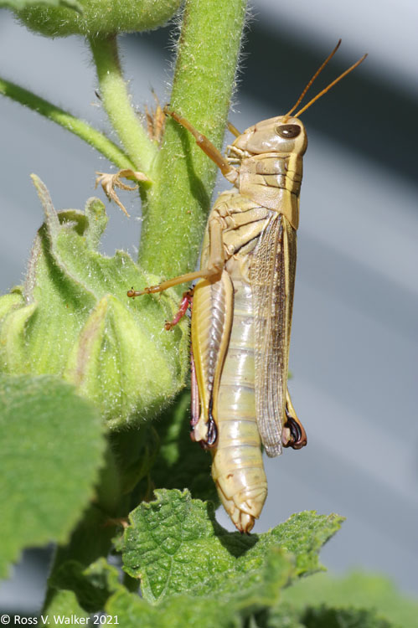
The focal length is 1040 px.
Can u tell how long the green plant stem located at column 121, row 104 is
In cm, please. Return JSON.
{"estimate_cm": 1.3}
So how long's the grasshopper located at column 245, row 308? In cm, please. Return JSON.
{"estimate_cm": 5.3}
Which one is less deep in the scene, the green leaf located at column 215, row 552 or the grasshopper located at column 245, row 308? Return JSON.
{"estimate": "green leaf"}
